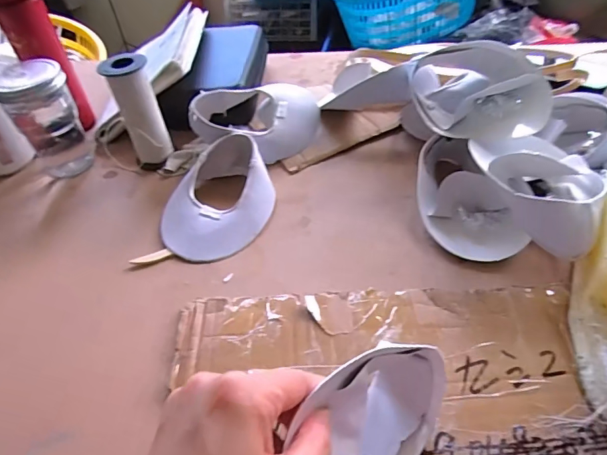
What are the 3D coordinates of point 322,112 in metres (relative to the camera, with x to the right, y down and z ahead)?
(0.027, -0.165, 0.631)

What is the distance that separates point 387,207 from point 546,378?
0.238 m

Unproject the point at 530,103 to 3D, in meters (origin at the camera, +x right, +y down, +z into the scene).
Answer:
(0.260, -0.142, 0.507)

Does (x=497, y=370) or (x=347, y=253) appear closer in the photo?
(x=497, y=370)

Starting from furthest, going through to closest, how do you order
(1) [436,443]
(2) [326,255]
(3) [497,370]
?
(2) [326,255]
(3) [497,370]
(1) [436,443]

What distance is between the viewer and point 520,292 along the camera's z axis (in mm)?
419

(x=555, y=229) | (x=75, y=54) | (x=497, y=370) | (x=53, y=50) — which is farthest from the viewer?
(x=75, y=54)

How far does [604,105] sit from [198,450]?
0.554m

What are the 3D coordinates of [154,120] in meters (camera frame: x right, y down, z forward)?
(-0.197, -0.142, 0.575)

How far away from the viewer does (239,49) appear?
0.732 meters

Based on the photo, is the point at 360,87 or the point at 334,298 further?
the point at 360,87

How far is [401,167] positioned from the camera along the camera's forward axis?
57.1 centimetres

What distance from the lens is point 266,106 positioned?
62.6 centimetres

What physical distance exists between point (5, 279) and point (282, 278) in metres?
0.306

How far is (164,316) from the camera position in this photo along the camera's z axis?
17.70 inches

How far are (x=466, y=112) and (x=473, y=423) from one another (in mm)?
334

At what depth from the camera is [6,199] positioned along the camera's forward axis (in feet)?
1.916

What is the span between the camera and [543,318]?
398mm

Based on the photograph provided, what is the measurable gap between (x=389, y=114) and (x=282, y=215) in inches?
9.60

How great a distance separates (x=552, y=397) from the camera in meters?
0.351

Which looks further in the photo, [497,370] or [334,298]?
[334,298]

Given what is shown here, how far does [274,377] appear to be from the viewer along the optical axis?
20.4cm

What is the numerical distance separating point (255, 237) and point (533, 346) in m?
0.293
